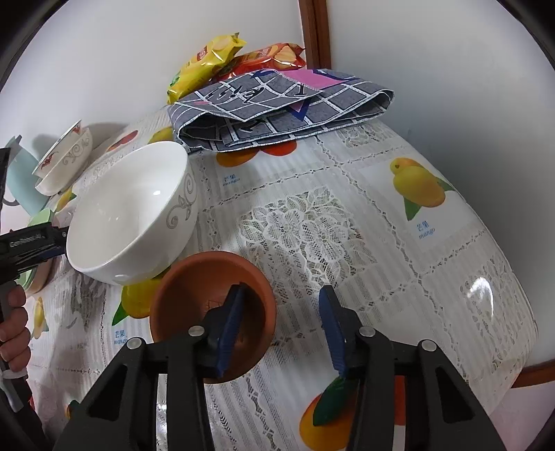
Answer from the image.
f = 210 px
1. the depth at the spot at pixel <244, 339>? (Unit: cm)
Roughly 10.2 centimetres
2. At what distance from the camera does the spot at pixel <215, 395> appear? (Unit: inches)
Roughly 3.8 inches
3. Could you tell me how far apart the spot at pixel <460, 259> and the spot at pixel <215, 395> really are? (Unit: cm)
Roughly 18.7 centimetres
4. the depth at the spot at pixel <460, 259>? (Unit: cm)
Roughly 11.5 centimetres
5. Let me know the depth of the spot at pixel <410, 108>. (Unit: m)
Roughly 0.278 metres
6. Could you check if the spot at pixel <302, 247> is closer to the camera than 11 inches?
Yes
